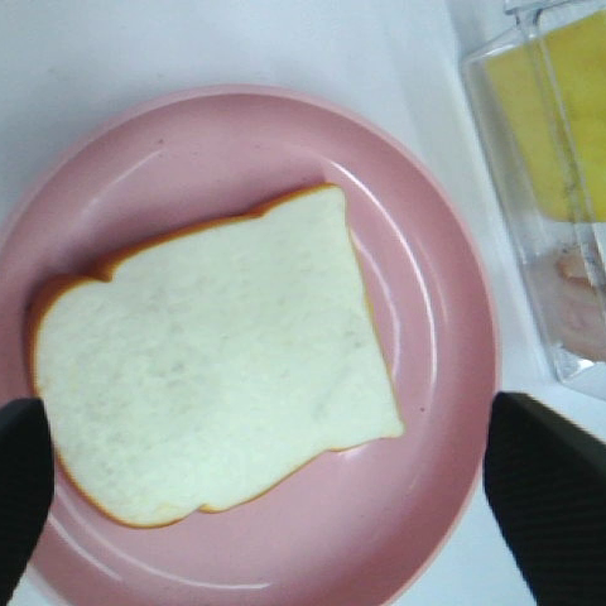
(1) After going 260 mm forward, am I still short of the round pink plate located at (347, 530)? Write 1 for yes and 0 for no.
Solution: 0
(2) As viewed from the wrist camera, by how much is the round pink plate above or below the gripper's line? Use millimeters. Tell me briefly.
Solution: The round pink plate is 125 mm down.
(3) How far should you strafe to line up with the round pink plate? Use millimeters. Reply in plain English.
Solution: 36 mm right to line up with the round pink plate.
